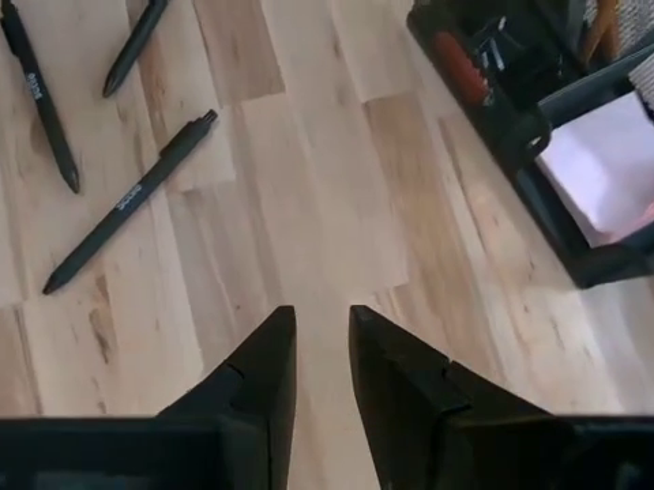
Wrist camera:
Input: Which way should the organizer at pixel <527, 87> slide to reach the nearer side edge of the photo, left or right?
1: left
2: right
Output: 2
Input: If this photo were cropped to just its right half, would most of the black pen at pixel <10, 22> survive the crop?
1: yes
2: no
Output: 2
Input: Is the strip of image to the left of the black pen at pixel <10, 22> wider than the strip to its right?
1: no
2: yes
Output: 1
